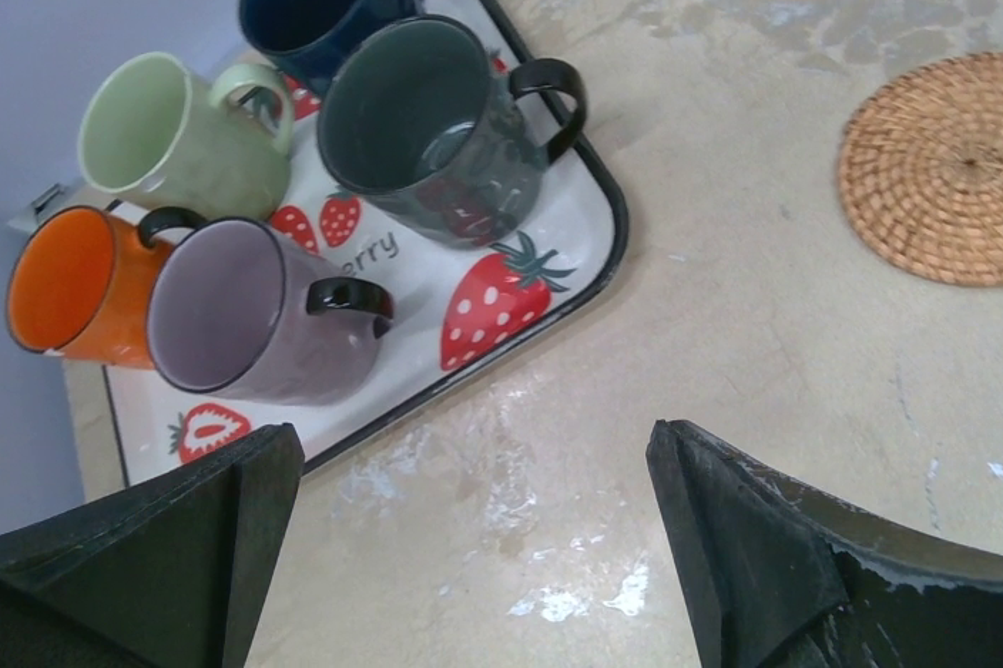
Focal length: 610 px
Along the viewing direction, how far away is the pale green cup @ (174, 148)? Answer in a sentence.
Its depth is about 327 millimetres.
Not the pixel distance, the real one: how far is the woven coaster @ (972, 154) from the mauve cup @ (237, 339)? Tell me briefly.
360 millimetres
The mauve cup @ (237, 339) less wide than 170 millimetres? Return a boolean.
True
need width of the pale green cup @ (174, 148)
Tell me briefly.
About 73 millimetres across.
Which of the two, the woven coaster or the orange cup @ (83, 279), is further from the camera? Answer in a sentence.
I'd go with the orange cup.
